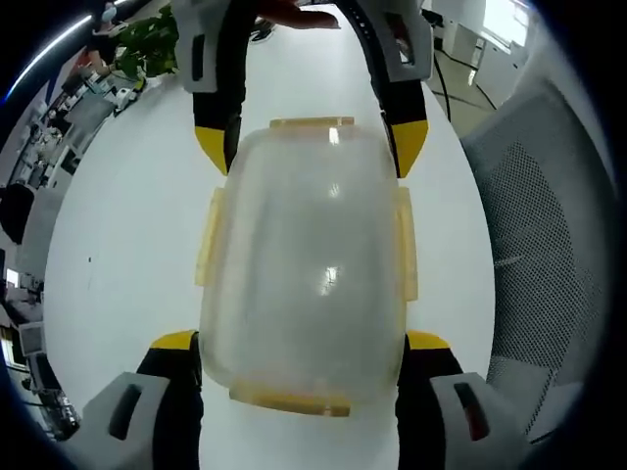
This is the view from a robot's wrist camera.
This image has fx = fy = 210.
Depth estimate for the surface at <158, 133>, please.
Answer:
29.3 cm
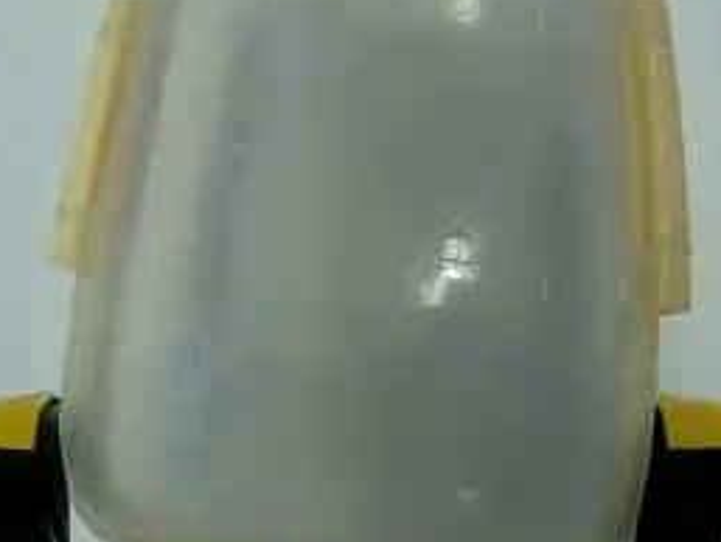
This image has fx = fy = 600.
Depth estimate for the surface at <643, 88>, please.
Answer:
10.6 cm
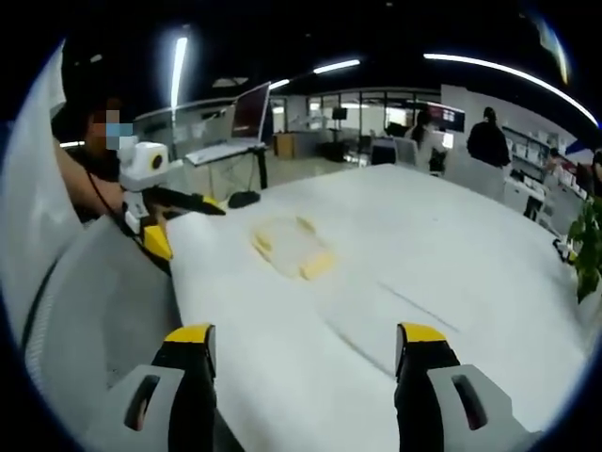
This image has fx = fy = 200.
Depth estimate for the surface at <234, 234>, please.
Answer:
41.9 cm
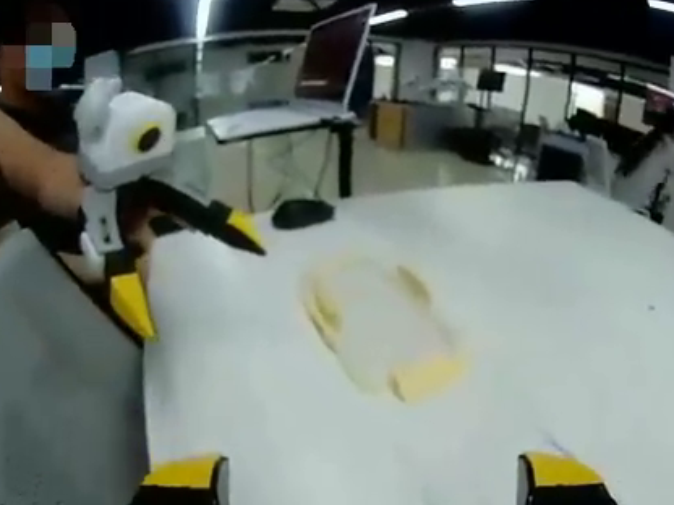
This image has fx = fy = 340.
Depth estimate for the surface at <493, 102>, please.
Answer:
446.6 cm
